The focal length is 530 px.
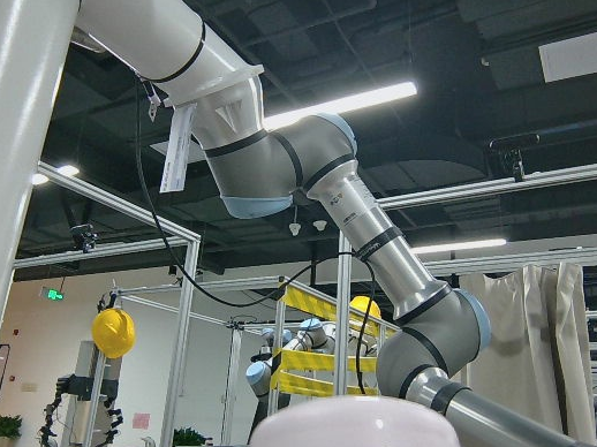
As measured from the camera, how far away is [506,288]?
6.359 feet

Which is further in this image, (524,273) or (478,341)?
(524,273)

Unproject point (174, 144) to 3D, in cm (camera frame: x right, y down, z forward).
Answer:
(-18.8, -12.0, 81.5)

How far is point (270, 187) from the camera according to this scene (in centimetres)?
89.5

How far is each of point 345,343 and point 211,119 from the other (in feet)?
3.61

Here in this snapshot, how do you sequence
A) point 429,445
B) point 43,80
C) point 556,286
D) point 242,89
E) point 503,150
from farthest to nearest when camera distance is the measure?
point 556,286, point 503,150, point 242,89, point 43,80, point 429,445

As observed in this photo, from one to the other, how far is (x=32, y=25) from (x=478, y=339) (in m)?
0.85

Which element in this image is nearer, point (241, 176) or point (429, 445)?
point (429, 445)

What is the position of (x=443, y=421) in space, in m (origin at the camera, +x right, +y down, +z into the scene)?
(0.041, 0.056, 0.150)

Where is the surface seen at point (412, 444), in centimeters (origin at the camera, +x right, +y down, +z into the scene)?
(2.9, 5.6, 13.4)

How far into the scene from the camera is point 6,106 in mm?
522

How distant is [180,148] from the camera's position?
2.661ft

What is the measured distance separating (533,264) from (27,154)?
1.77 m

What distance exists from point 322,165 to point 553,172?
74.4 cm

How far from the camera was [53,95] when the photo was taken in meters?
0.58

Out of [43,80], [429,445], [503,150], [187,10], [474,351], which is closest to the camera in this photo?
[429,445]

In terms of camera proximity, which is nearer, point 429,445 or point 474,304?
point 429,445

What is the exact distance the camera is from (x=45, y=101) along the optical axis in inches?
22.29

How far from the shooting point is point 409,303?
95.8 centimetres

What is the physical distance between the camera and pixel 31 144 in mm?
546

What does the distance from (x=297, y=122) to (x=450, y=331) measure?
0.47 metres

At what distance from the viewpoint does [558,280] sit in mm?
1800

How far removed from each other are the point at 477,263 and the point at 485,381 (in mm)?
438
